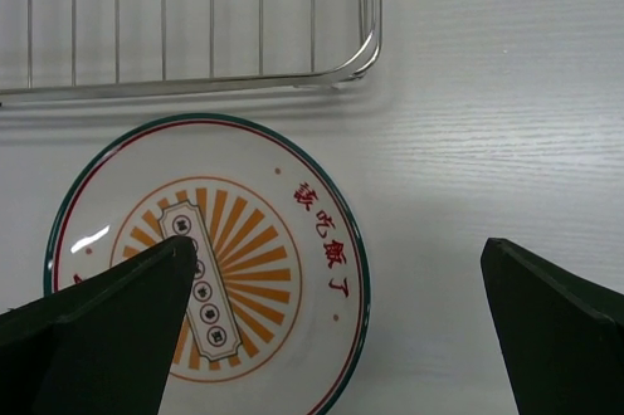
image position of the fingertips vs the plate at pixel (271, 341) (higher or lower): Higher
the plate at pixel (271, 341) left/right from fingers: Left by 3.8 centimeters
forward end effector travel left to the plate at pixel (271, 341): 3.6 centimeters
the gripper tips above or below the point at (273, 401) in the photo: Above
